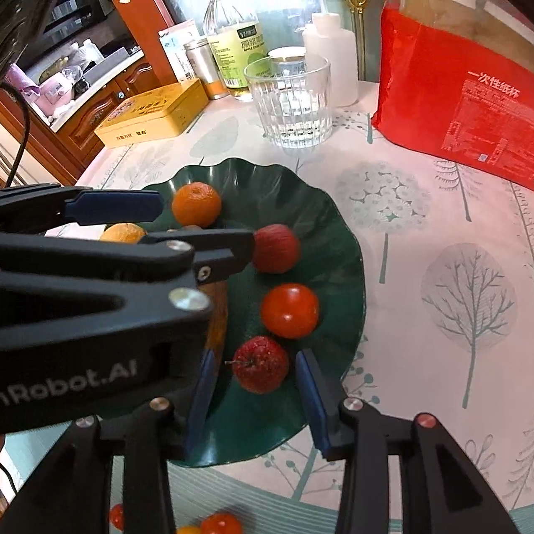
Operator: Could you tell me how far apart the green plate at 245,424 and the small orange fruit at 196,203 really are? Measure in cm. Leave out the unit.
Robot: 16.1
Operator: How wide does the red tomato at 290,309 measure? Measure in cm. Leave out the unit.
Robot: 3.5
Operator: Estimate how far from the lens the red tomato at 290,309 is. Measure in cm. Leave out the unit.
Robot: 14.3
Operator: Out of the small orange fruit at 196,203 and the green plate, which one is the farther away?
Robot: small orange fruit
